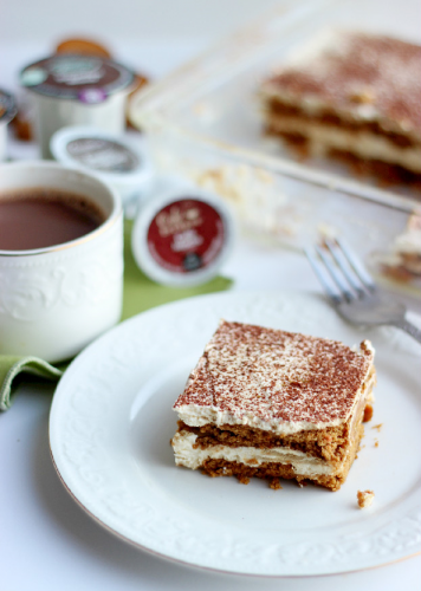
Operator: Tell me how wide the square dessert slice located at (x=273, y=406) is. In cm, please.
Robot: 7.1 cm
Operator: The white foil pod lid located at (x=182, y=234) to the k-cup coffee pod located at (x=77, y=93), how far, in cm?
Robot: 8.8 cm
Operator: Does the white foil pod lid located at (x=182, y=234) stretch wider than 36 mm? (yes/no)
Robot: Yes
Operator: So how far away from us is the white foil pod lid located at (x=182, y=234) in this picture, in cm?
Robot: 49.1 cm
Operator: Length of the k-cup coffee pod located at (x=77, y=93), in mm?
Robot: 49 mm
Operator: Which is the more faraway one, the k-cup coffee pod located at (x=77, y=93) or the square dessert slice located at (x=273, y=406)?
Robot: The k-cup coffee pod
